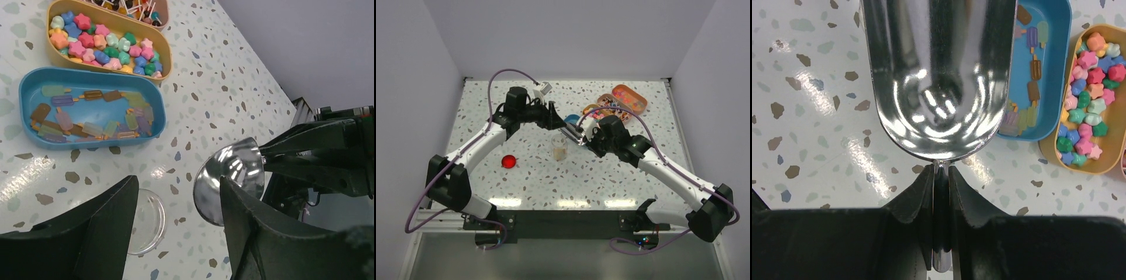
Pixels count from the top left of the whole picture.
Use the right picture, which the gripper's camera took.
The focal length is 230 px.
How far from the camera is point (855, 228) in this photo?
0.108ft

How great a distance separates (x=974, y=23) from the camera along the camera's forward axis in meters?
0.101

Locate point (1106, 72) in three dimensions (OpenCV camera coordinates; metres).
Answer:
(0.228, -0.100, 0.318)

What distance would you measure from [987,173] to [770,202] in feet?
0.926

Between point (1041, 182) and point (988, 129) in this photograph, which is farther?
point (1041, 182)

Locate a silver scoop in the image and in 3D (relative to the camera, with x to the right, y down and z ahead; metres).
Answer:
(936, 76), at (-0.004, -0.033, 0.112)

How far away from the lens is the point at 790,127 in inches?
11.03

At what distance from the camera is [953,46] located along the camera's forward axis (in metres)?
0.105

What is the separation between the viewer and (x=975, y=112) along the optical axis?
0.380 ft

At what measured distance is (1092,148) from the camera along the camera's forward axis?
325 millimetres

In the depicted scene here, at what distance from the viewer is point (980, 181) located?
1.060 ft

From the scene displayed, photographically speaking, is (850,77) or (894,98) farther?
(850,77)

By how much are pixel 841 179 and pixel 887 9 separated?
24.7 cm

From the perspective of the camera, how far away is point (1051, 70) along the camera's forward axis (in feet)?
1.006

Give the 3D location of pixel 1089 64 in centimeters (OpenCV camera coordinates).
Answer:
(19.4, -10.5, 30.1)

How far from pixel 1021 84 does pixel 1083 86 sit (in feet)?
0.269

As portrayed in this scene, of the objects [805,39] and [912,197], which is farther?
[805,39]

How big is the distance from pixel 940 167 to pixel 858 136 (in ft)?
0.670
